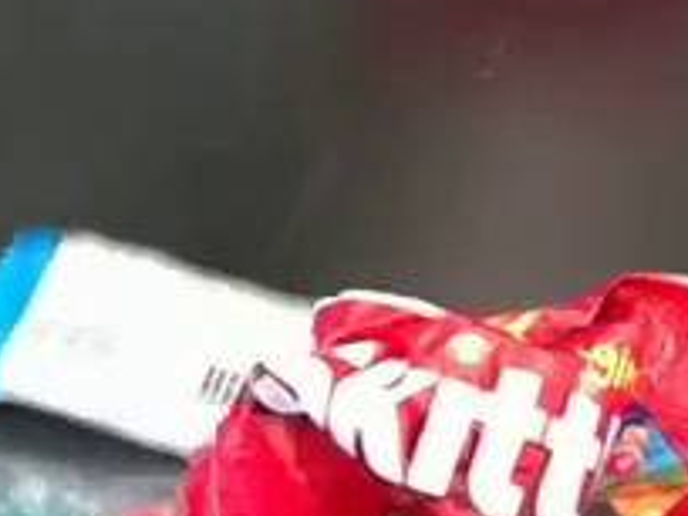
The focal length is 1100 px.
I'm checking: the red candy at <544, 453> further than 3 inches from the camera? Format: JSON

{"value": true}

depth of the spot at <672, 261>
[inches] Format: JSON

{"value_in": 8.8}

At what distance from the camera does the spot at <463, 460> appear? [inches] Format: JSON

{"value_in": 3.7}

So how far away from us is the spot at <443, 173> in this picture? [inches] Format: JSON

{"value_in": 9.1}

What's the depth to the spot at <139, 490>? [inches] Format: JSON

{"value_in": 7.4}

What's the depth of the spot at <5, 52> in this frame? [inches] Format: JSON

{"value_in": 9.4}

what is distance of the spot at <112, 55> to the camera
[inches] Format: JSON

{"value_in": 9.5}

